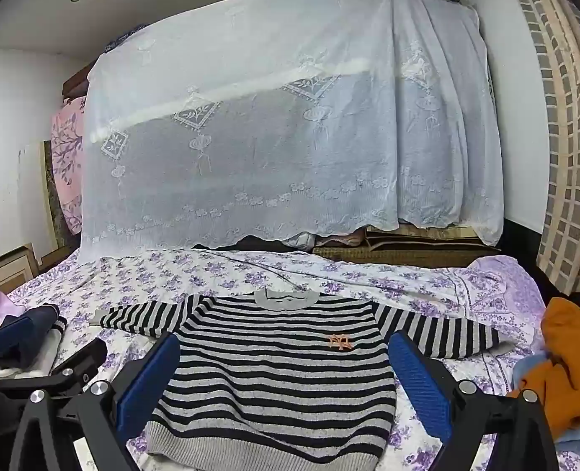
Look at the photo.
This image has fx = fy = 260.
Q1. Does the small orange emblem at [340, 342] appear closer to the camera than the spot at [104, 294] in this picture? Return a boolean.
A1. true

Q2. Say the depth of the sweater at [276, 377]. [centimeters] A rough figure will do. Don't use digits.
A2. thirty-seven centimetres

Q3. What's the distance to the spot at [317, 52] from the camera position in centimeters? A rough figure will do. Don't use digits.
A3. seventy-eight centimetres

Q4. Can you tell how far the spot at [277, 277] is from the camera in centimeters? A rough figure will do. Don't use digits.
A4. seventy-five centimetres

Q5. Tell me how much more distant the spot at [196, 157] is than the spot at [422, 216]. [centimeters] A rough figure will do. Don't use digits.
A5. sixteen centimetres

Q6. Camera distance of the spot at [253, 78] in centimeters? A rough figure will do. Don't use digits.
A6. eighty-four centimetres

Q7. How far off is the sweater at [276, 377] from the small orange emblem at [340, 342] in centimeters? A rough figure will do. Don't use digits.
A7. fifteen centimetres

